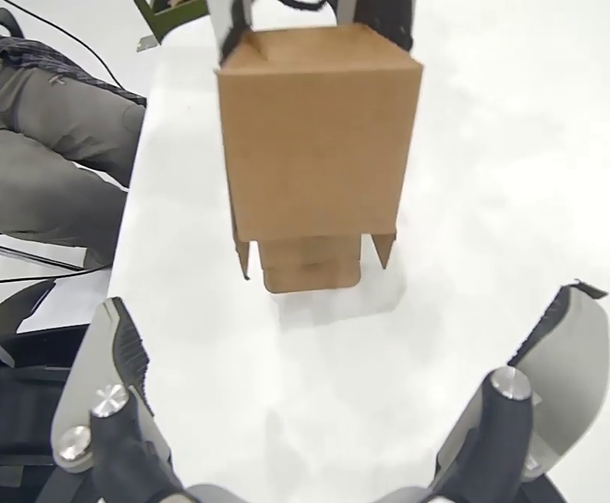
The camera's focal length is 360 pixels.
Say the depth of the spot at (99, 13). Report lengths in centimeters.
=> 204.2 centimeters
What depth would a depth sensor at the camera report for the spot at (27, 362)? Report lengths in centimeters.
=> 73.2 centimeters
The spot at (82, 13): how much farther than the spot at (114, 237)? Report lengths in centimeters.
=> 143.5 centimeters
Find the depth of the spot at (39, 124). Report lengths in centimeters.
=> 68.8 centimeters
Report the point-to-point distance between the spot at (99, 13) and the spot at (15, 429). Report lengths in centimeters.
=> 229.3 centimeters
